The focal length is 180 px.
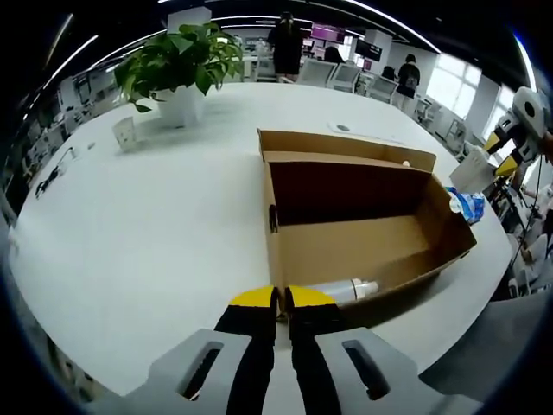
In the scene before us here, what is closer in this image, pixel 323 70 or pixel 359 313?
pixel 359 313

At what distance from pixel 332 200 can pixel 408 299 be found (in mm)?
187

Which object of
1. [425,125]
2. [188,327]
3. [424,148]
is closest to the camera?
[188,327]

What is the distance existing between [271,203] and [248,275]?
0.319 feet

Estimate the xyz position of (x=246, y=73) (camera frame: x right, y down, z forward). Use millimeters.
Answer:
(-673, -2450, 2682)

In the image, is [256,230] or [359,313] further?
[256,230]

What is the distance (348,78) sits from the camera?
6.865 ft

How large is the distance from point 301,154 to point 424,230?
0.28 meters

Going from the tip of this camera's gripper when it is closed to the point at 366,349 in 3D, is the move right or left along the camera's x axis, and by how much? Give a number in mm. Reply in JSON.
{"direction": "right", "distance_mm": 34}

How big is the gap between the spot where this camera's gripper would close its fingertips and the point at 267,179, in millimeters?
92

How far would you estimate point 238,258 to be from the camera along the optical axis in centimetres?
21.3

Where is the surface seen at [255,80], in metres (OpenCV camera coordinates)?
(-0.457, -2.056, 2.480)

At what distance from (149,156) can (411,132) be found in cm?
97.5

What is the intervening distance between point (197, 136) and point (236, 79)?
9.182 ft

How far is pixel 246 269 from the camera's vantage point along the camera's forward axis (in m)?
0.20

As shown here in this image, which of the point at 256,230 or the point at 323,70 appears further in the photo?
the point at 323,70

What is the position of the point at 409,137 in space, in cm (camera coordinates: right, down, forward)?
(52.6, -28.4, 58.4)

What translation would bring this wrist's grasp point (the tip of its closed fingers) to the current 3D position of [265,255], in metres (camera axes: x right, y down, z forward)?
(-0.019, 0.011, 0.095)

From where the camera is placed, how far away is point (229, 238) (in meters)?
0.23

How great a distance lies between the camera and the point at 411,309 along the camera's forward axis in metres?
0.18

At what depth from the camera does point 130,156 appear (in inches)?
13.06

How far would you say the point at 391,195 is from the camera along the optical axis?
0.864ft

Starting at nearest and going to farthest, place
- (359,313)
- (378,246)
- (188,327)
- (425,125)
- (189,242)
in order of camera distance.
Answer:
(188,327) < (359,313) < (189,242) < (378,246) < (425,125)

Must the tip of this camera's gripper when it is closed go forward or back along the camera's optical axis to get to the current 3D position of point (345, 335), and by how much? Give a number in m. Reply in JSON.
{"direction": "back", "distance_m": 0.068}

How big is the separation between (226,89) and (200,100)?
39.2 cm

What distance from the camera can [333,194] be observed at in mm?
243

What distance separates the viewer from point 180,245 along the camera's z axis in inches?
8.32
